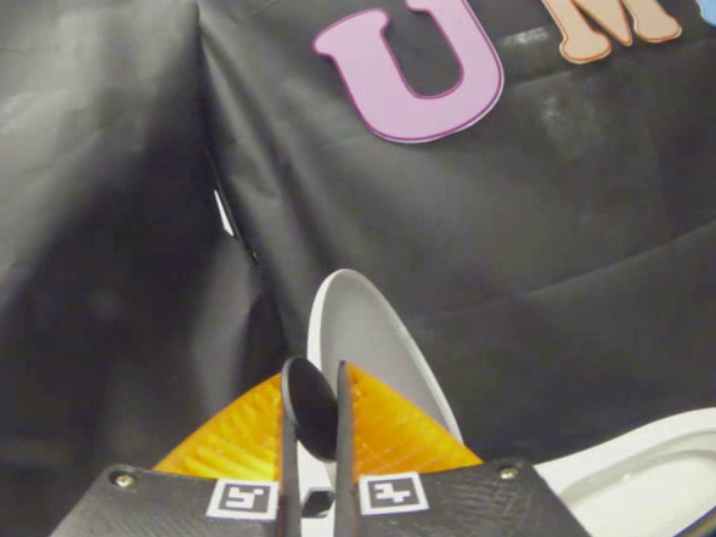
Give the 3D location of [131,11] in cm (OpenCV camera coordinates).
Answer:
(-40.5, -52.7, 48.9)

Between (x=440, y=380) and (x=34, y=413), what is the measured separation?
642mm

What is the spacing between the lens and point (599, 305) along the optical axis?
61.7 cm

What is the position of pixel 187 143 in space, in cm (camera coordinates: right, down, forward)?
(-26.2, -21.7, 54.7)

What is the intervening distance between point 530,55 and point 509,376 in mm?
661

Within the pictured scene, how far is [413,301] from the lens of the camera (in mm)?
701

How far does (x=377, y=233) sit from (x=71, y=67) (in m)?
0.59

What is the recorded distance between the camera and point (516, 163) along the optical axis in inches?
24.30

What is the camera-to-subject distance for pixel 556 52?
0.55 m

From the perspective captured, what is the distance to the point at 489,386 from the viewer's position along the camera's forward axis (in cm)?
69.2

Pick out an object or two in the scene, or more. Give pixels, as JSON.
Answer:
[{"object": "white toilet lid", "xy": [371, 334]}]

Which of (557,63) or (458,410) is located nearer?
(557,63)

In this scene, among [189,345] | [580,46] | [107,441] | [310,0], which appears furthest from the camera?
[310,0]

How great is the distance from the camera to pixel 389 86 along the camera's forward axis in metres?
0.64

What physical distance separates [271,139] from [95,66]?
361 mm

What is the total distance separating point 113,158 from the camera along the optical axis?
397 mm

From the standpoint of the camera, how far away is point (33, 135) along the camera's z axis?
31.7 centimetres

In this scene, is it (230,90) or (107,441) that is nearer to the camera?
(107,441)
